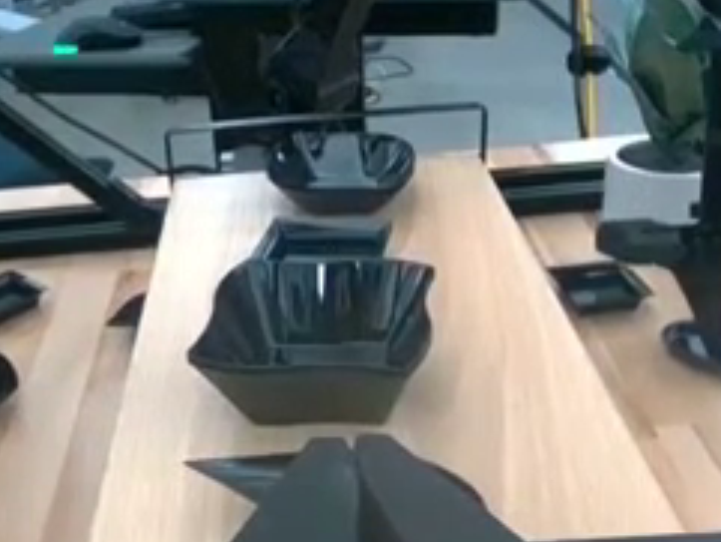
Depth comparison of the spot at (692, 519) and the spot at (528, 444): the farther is the spot at (692, 519).
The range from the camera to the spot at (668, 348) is 0.693 meters.
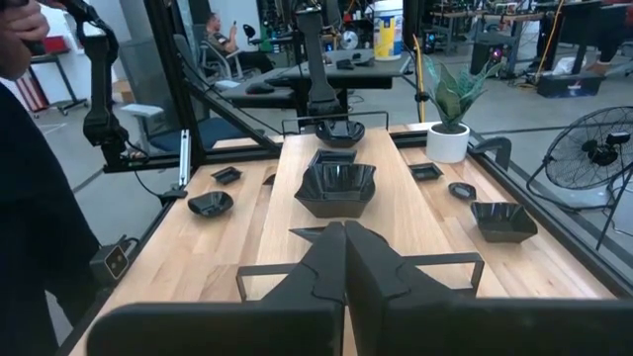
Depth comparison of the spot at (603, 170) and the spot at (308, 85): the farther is the spot at (603, 170).
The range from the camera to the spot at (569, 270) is 0.462 meters.
